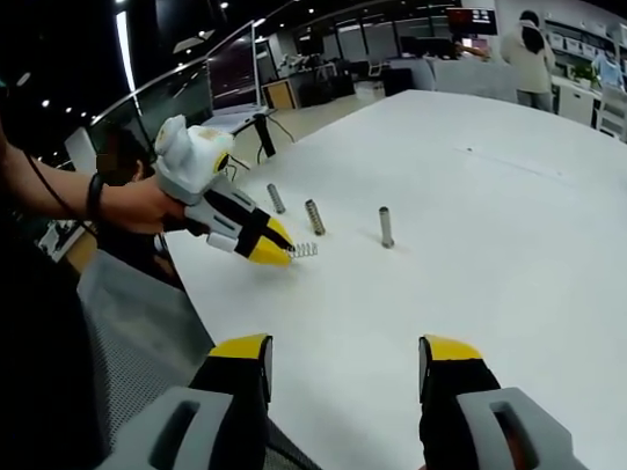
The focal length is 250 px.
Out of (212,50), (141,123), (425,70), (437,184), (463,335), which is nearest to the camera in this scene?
(463,335)

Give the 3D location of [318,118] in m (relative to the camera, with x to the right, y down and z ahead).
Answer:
(0.042, -1.918, 3.735)

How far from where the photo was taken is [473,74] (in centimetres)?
82.4

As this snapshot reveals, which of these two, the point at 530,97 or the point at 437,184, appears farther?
the point at 530,97

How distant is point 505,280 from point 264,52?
6.45 meters

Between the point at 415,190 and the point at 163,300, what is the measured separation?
0.44 m

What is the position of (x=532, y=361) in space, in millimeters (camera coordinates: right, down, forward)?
(203, 124, 138)

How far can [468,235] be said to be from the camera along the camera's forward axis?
279 mm

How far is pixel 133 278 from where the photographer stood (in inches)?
11.45

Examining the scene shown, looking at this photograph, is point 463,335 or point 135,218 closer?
point 463,335

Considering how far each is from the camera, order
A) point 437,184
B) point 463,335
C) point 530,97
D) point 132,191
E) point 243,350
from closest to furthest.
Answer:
point 243,350
point 463,335
point 132,191
point 437,184
point 530,97

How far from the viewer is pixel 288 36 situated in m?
4.50

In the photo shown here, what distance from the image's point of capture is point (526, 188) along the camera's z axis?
303 mm

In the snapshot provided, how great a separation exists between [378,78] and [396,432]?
5669 mm

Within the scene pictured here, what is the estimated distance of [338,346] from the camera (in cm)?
23.1

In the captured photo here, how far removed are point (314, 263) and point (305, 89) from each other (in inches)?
206.26

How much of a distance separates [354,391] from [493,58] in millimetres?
3604

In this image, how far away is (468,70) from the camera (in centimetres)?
82.5

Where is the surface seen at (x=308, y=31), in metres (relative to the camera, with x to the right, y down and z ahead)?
(-0.273, -4.887, 4.425)

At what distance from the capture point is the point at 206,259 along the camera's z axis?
40.9 centimetres

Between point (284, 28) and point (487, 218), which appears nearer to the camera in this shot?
point (487, 218)

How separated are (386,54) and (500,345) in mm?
6110

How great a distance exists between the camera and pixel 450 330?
0.20 meters
